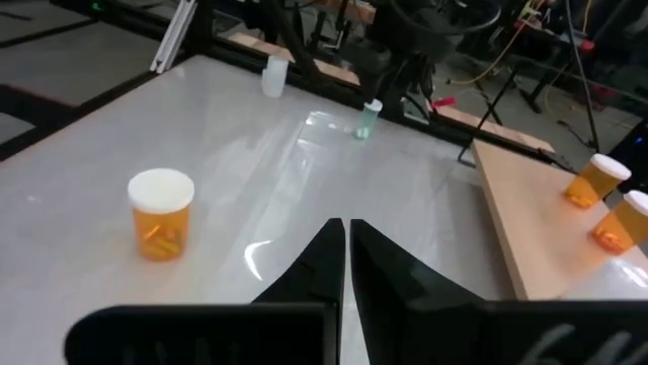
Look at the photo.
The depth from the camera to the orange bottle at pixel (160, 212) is 23.0 cm.
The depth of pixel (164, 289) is 25.1 cm.
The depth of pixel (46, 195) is 28.4 cm.
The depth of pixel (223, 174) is 36.9 cm.
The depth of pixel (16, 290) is 22.2 cm.
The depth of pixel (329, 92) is 59.1 cm.
